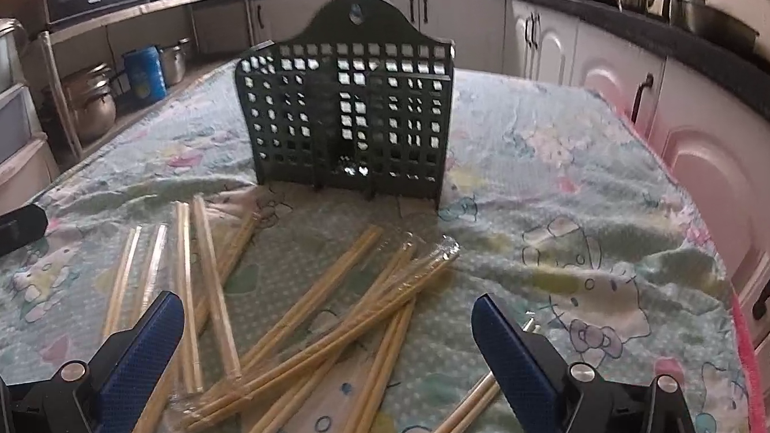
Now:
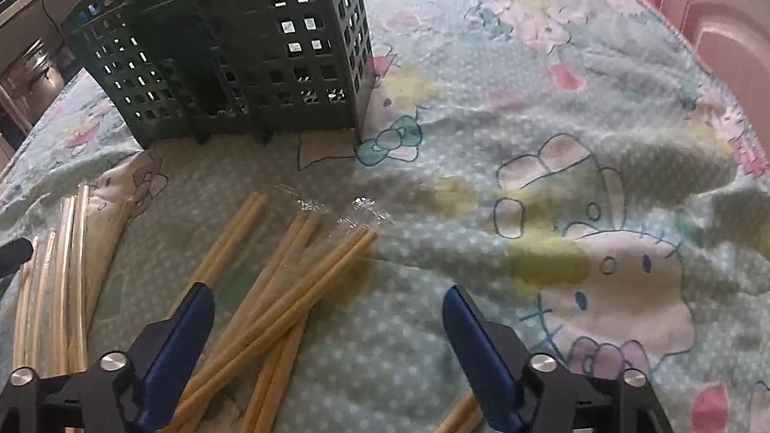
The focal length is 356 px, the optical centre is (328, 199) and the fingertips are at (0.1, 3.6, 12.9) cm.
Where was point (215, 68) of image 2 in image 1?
[354, 139]
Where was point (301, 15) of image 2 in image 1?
[429, 120]
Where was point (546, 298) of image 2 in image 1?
[554, 298]
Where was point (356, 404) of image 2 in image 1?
[450, 347]
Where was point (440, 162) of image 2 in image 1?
[489, 225]
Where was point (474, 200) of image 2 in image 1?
[511, 246]
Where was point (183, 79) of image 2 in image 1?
[324, 139]
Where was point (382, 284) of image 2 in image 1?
[460, 284]
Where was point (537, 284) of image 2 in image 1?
[548, 290]
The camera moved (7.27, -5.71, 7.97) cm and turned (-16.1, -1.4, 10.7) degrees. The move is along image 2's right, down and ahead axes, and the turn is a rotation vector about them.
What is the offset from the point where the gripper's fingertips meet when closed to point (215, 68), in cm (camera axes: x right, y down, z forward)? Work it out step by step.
Same point in image 1: (354, 139)
Lens distortion: too large to triangulate
Depth ≈ 17.7 cm
Right of the camera ≈ -6.2 cm
Down from the camera ≈ -7.1 cm
Offset = (right, down, depth) - fingertips = (-6.2, -7.1, 17.7) - (0.1, 3.6, 12.9) = (-6.3, -10.7, 4.8) cm
Would closing now pinch that exact spot? no
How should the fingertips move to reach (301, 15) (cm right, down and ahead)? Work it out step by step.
Same point in image 1: (429, 120)
Lens distortion: too large to triangulate
Depth ≈ 14.1 cm
Right of the camera ≈ -1.2 cm
Down from the camera ≈ -8.1 cm
Offset = (right, down, depth) - fingertips = (-1.2, -8.1, 14.1) - (0.1, 3.6, 12.9) = (-1.3, -11.7, 1.2) cm
Would closing now pinch that exact spot? no
